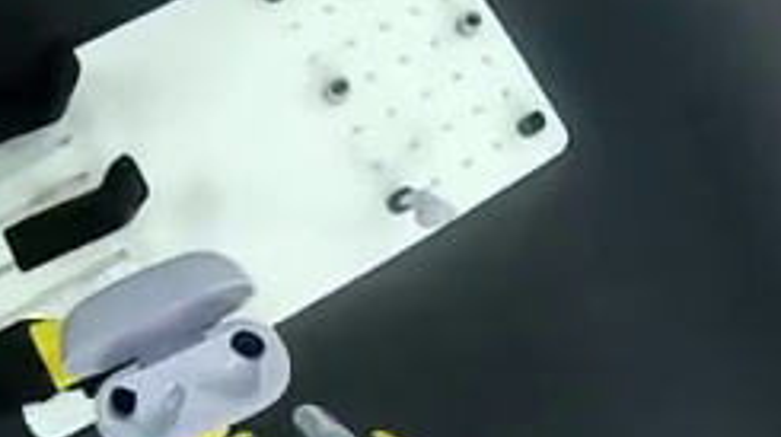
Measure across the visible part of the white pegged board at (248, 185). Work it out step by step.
Physical size ≈ 15.9 cm
Edge pixels: (151, 10), (314, 303)
Size in pixels = √((314 - 151)² + (303 - 10)²) = 335 px
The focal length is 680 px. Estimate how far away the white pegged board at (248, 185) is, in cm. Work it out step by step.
Depth = focal length × physical size / size in pixels = 680 × 15.9 / 335 = 32.3 cm
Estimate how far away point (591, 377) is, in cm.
32.0
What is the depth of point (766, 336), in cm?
34.4
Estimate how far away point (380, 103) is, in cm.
32.0
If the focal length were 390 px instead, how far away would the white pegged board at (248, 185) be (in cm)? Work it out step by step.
Depth = focal length × physical size / size in pixels = 390 × 15.9 / 335 = 18.5 cm
